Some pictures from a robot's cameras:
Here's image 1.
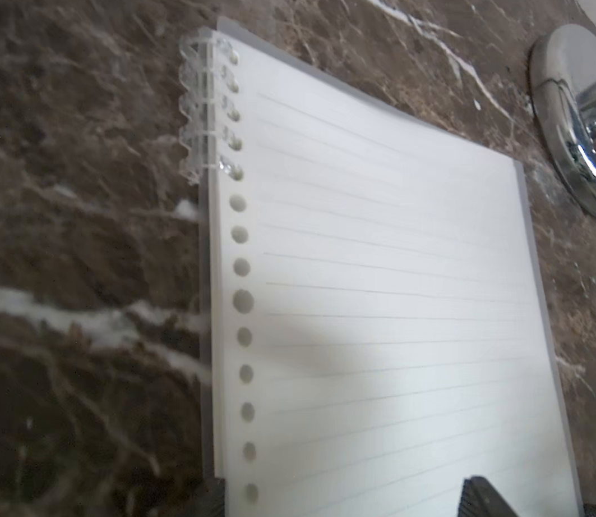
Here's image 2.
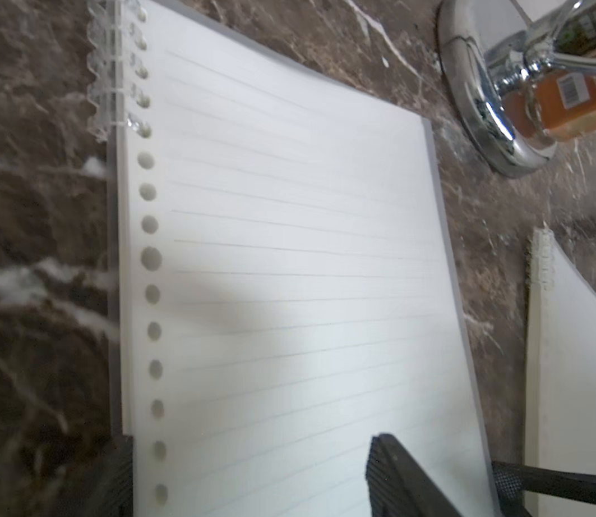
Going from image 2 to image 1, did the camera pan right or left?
Left
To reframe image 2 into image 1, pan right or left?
Left
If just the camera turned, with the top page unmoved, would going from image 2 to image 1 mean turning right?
No
